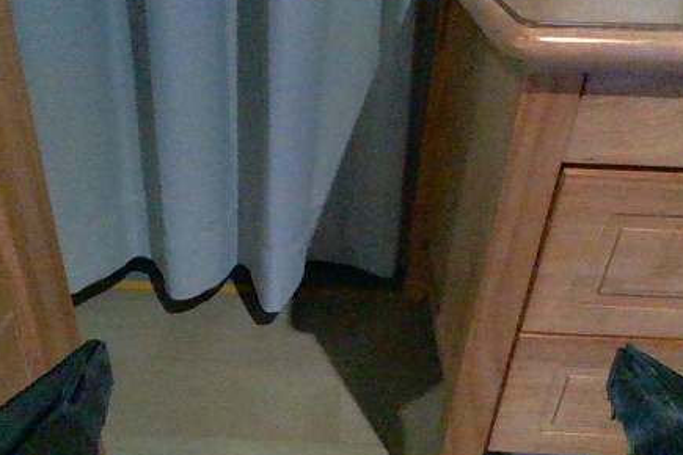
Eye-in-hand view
the drawer at (x=652, y=254) forward distance from tips along the gripper's axis: 306 mm.
the drawer at (x=652, y=254) horizontal side vs hand: Right.
